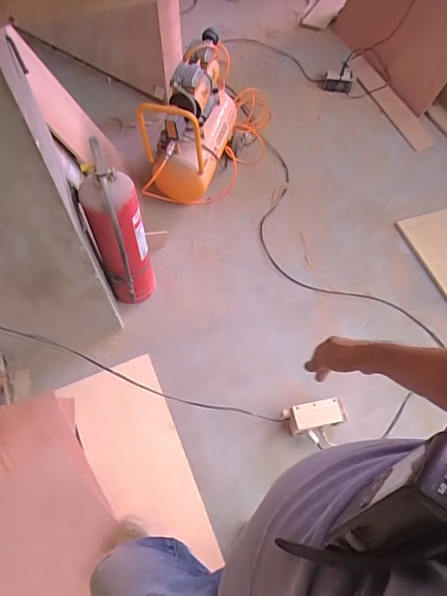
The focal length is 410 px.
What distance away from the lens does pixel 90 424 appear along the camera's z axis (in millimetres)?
1281

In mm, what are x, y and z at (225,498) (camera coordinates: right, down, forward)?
(7, 590, 1221)

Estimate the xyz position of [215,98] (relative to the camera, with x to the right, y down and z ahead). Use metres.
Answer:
(-0.031, -0.807, 1.681)

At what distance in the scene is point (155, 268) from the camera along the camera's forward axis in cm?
165.3

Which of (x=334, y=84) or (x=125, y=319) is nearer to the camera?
(x=125, y=319)

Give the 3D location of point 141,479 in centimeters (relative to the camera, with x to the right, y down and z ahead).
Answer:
(-24.6, 54.4, 124.1)

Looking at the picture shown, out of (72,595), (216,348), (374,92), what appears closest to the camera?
(72,595)

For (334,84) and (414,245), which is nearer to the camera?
(414,245)

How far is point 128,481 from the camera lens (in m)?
1.23

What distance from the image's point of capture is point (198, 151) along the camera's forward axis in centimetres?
157.8

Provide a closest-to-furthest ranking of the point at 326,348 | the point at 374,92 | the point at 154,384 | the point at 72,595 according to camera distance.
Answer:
the point at 326,348 → the point at 72,595 → the point at 154,384 → the point at 374,92

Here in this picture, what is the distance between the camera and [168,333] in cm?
159.0

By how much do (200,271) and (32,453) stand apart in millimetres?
882

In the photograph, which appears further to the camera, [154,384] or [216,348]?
[216,348]

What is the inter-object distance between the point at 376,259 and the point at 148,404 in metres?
1.04

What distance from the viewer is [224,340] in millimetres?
1629

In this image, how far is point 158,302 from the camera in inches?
64.62

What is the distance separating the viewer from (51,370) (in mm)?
1430

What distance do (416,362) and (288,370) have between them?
1.07 meters

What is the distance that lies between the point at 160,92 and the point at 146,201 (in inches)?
32.74

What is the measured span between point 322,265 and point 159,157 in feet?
2.59

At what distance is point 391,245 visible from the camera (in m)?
1.69

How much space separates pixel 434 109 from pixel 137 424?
2.09 metres
